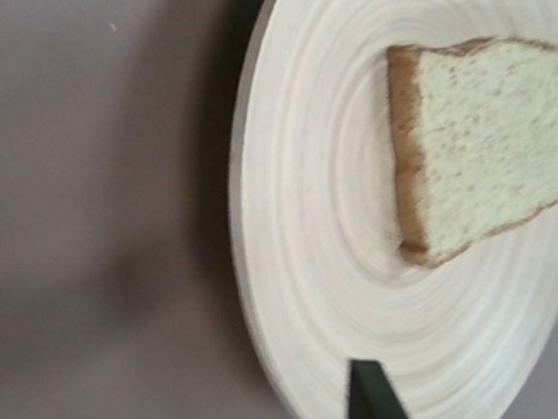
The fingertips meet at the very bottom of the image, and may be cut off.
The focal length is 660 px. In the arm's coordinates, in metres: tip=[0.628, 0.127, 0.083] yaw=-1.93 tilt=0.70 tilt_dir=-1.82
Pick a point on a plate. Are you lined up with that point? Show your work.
Plate: pixel (322, 251)
Where the gripper would land if lowered straight down: (22, 331)
Gap right in the image ≈ 0.140 m
Gap up in the image ≈ 0.013 m
Image right, in the arm's axes = (cos(yaw), sin(yaw)) = (cos(-1.93), sin(-1.93)) = (-0.352, -0.936)
Image up, in the arm's axes = (-sin(yaw), cos(yaw)) = (0.936, -0.352)
Move = gap right × image right + gap up × image up = 0.140 × (-0.352, -0.936) + 0.013 × (0.936, -0.352) = (-0.037, -0.136) m
Target = tip + move = (0.628, 0.127) + (-0.037, -0.136) = (0.591, -0.009) m
Length of the move = √((-0.037)² + (-0.136)²) = 0.141 m
Lined up (within 0.02 m)? 0.141 ≥ 0.02, so no
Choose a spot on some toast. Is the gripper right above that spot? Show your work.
Toast: pixel (489, 147)
Where the gripper would land if lowered straight down: (22, 331)
Gap right in the image ≈ 0.261 m
Gap up in the image ≈ 0.059 m
Image right, in the arm's axes = (cos(yaw), sin(yaw)) = (cos(-1.93), sin(-1.93)) = (-0.352, -0.936)
Image up, in the arm's axes = (-sin(yaw), cos(yaw)) = (0.936, -0.352)
Move = gap right × image right + gap up × image up = 0.261 × (-0.352, -0.936) + 0.059 × (0.936, -0.352) = (-0.037, -0.265) m
Target = tip + move = (0.628, 0.127) + (-0.037, -0.265) = (0.591, -0.138) m
Length of the move = √((-0.037)² + (-0.265)²) = 0.268 m
Lined up (within 0.02 m)? 0.268 ≥ 0.02, so no
